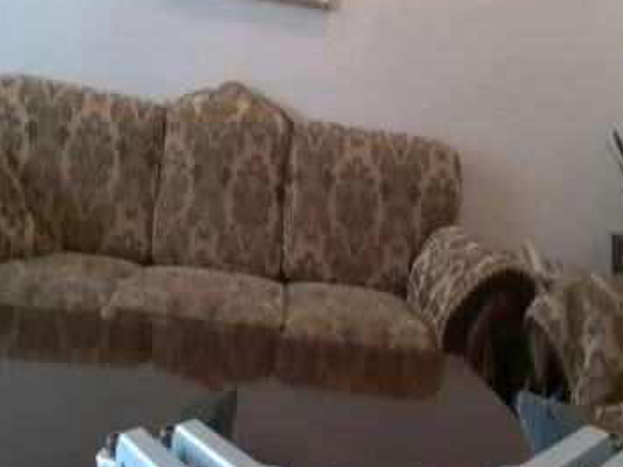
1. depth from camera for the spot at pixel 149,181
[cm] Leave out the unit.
245.2
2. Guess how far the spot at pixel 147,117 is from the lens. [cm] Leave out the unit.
248.0
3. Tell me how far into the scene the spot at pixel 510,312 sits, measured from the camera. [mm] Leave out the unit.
1912
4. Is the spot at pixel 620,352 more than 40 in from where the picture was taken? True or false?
true
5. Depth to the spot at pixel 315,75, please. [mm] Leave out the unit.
2767
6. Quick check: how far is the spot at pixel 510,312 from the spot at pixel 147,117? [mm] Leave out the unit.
1586
